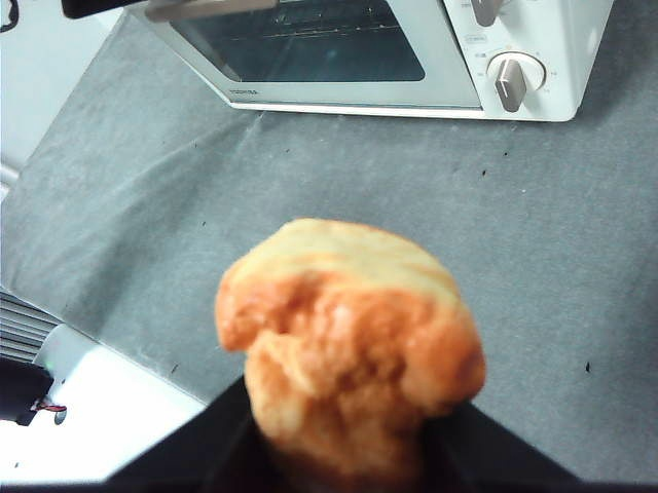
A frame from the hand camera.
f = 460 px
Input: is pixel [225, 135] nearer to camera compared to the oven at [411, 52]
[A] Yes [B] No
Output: [B] No
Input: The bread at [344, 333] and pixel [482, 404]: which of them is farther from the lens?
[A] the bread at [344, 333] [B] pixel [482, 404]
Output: [B] pixel [482, 404]
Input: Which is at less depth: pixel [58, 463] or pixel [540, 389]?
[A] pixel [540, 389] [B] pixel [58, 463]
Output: [A] pixel [540, 389]
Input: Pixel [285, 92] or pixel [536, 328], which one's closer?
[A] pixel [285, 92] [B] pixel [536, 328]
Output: [B] pixel [536, 328]
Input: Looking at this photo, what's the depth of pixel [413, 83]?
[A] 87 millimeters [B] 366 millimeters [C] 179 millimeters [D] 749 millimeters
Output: [B] 366 millimeters
